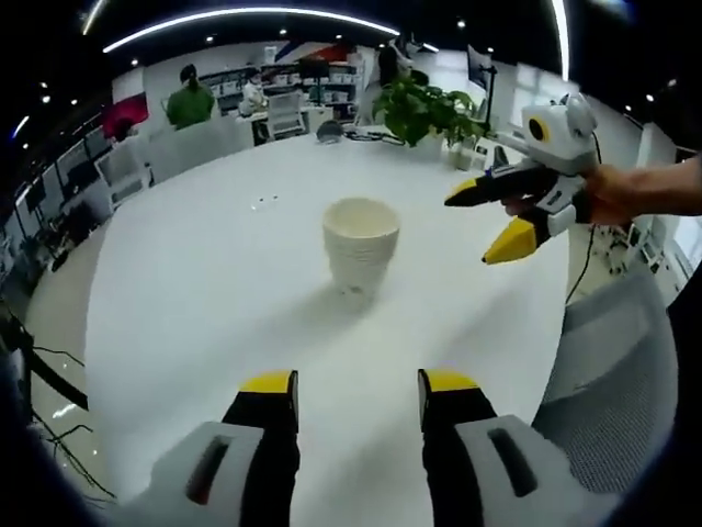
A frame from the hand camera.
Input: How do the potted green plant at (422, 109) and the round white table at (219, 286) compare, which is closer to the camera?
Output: Comparing how far the potted green plant at (422, 109) and the round white table at (219, 286) are from the camera, the nearer is the round white table.
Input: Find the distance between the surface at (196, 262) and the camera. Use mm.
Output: The distance from the camera to the surface at (196, 262) is 330 mm.
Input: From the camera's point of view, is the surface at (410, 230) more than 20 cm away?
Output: Yep.
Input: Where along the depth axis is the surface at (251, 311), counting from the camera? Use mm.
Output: The camera is separated from the surface at (251, 311) by 269 mm.
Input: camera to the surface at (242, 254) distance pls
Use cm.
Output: The distance between the lens and the surface at (242, 254) is 34.8 cm.
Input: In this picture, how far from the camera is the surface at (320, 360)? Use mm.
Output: The depth of the surface at (320, 360) is 228 mm.
